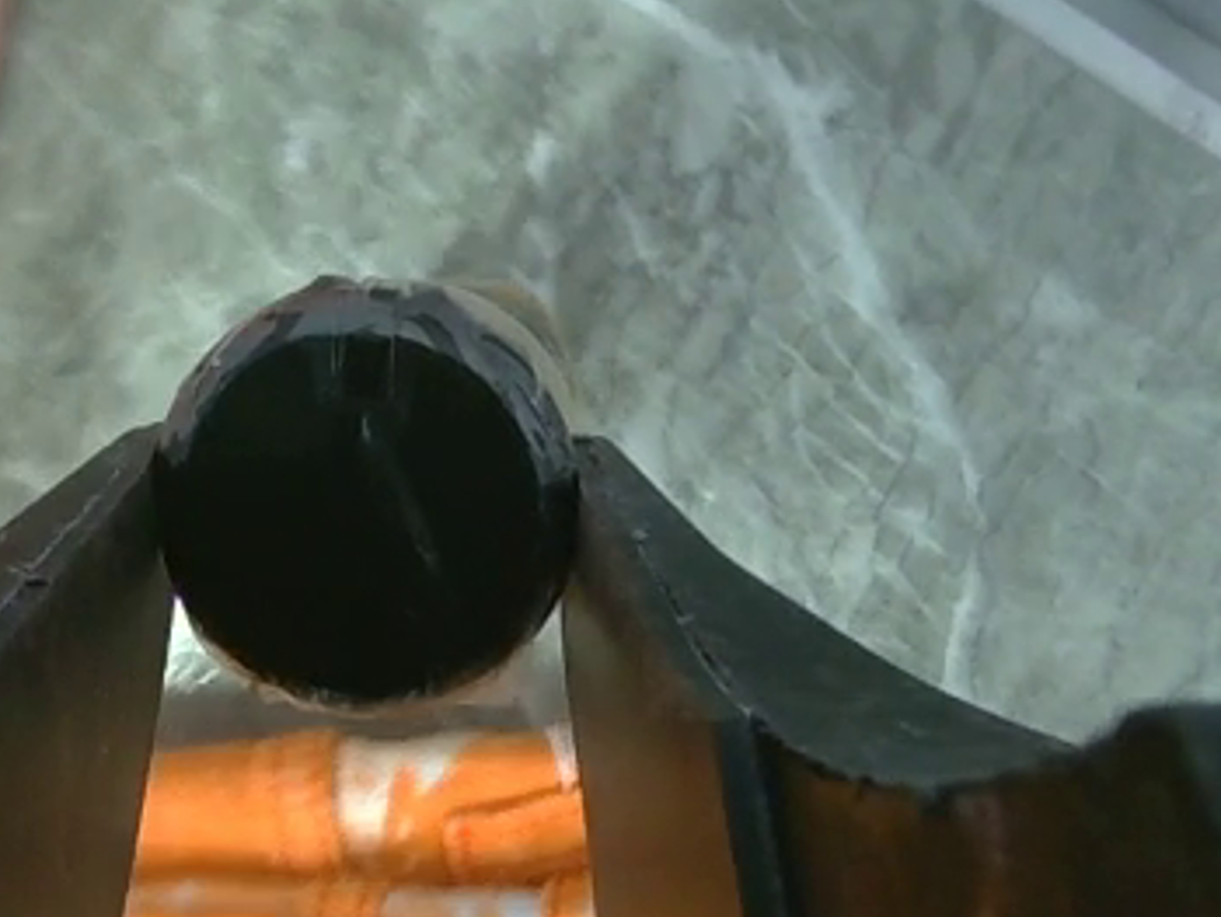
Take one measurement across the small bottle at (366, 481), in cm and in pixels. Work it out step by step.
True size ≈ 4.1 cm
Opposite edges: (366, 280), (366, 709)
Size in the image = 709 − 280 = 429 px
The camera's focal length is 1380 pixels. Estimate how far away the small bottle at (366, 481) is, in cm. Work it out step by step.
Depth = focal length × true size / size in the image = 1380 × 4.1 / 429 = 13.2 cm
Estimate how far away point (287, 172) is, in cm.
25.6
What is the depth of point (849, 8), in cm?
24.4
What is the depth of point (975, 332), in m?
0.241
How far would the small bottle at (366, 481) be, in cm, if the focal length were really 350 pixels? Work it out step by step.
Depth = focal length × true size / size in the image = 350 × 4.1 / 429 = 3.3 cm
